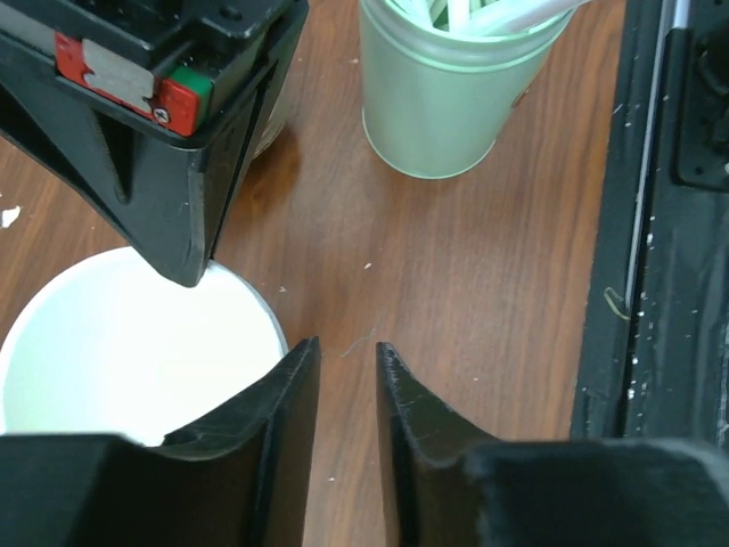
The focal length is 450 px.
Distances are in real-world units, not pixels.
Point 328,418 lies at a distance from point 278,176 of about 7.2 inches.
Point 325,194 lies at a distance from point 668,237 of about 10.2 inches.
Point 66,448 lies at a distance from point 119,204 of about 4.0 inches.
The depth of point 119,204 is 4.6 inches.
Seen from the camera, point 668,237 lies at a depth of 12.9 inches.
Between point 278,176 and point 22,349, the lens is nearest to point 22,349.
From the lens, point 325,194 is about 13.2 inches away.
